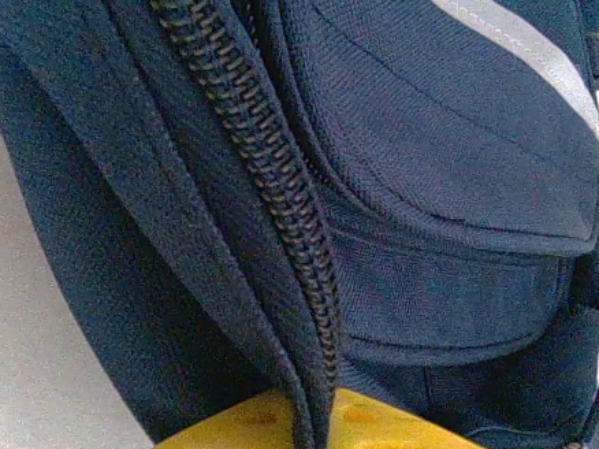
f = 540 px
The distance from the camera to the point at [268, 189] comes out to 7.1 cm.
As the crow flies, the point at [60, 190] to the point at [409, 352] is 9.7 cm.
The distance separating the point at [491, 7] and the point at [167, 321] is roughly 12.1 cm.
